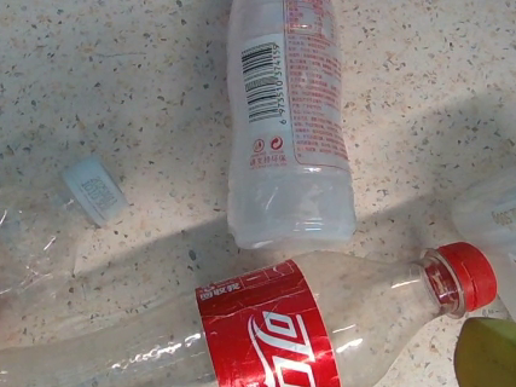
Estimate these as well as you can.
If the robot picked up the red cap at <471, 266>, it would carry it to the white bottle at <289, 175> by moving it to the left in the frame.
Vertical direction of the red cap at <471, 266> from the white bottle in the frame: down
